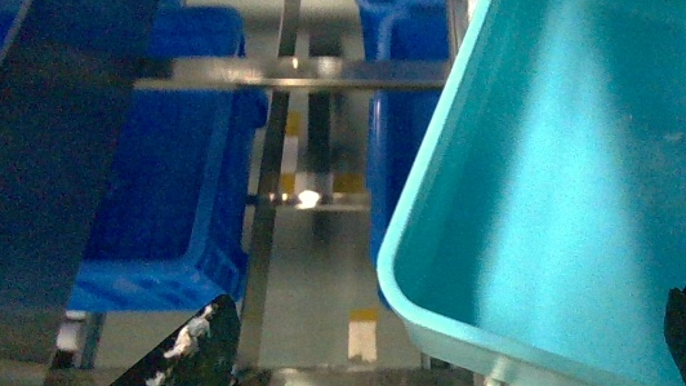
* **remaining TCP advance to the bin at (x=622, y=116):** 7 inches
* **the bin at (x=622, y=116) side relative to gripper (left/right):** right
